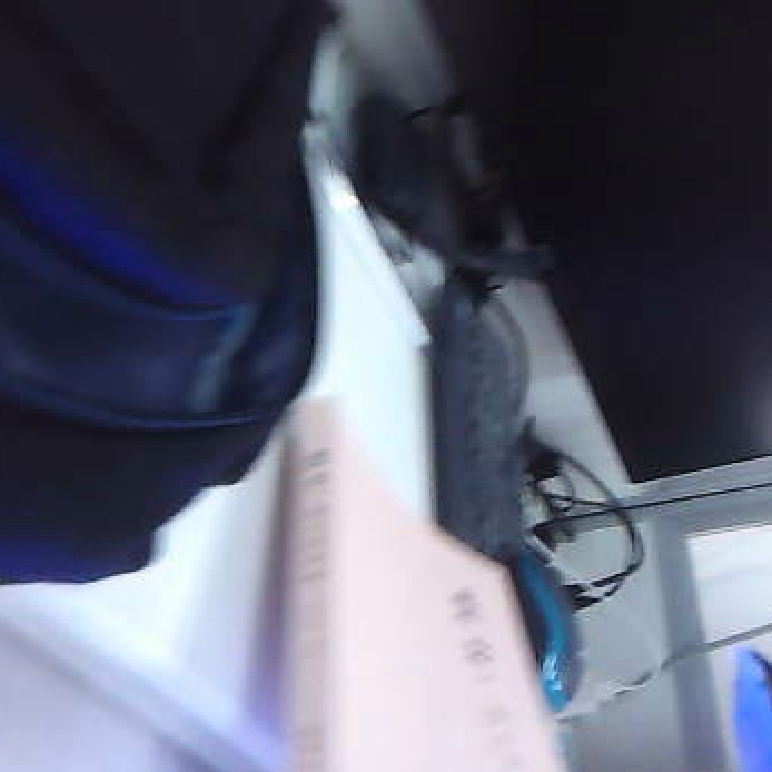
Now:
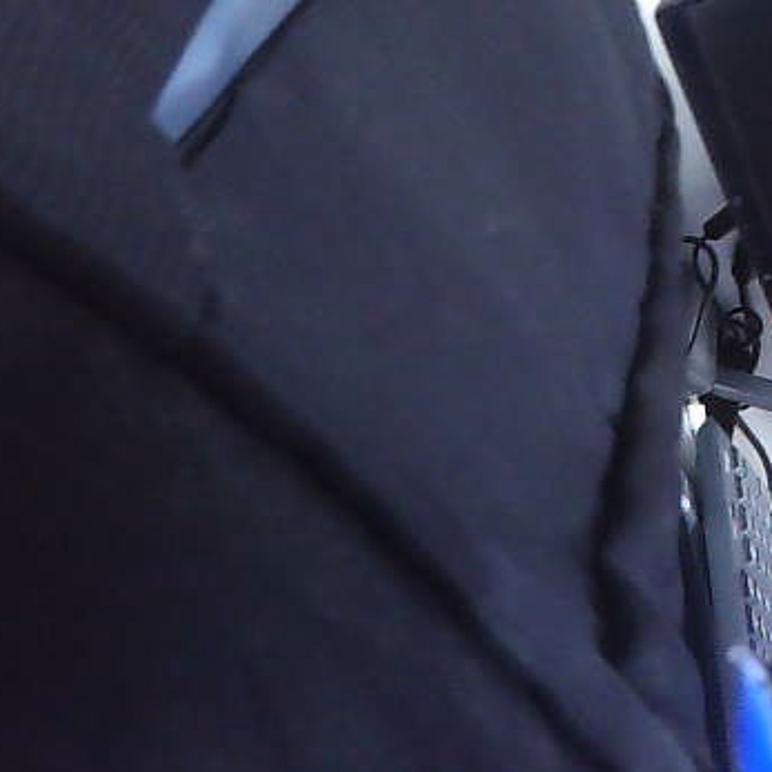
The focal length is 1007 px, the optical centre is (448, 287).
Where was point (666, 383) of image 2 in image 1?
[289, 73]
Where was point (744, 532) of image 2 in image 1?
[476, 367]
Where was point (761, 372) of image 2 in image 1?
[505, 246]
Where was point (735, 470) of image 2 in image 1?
[471, 321]
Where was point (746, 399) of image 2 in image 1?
[489, 266]
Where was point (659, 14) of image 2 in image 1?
out of view
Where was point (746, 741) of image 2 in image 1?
on the gripper
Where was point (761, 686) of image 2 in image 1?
on the gripper
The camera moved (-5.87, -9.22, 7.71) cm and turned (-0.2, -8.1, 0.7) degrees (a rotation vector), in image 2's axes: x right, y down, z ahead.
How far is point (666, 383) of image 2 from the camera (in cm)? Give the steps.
In image 1: (289, 73)
Lens distortion: small
Corrected for the turn = (289, 73) rotated by (0.2, 8.1, -0.7) degrees = (430, 73)
Disparity in y = 73 - 383 = -310 px
Pixels from centre = 73 - 287 = -214 px
Depth = (focal length * move down - pixels from centre * move ahead) / disparity = (1007 * (-9.22) - (-214) * 7.71) / (-310) = (-9284.54 - (-1649.94)) / (-310) = -7634.6 / (-310) = 24.6 cm
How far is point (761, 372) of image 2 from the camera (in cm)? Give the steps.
In image 1: (505, 246)
Lens distortion: small
Corrected for the turn = (505, 246) rotated by (0.2, 8.1, -0.7) degrees = (649, 240)
Disparity in y = 240 - 372 = -132 px
Pixels from centre = 240 - 287 = -47 px
Depth = (focal length * move down - pixels from centre * move ahead) / disparity = (1007 * (-9.22) - (-47) * 7.71) / (-132) = (-9284.54 - (-362.37)) / (-132) = -8922.17 / (-132) = 67.6 cm
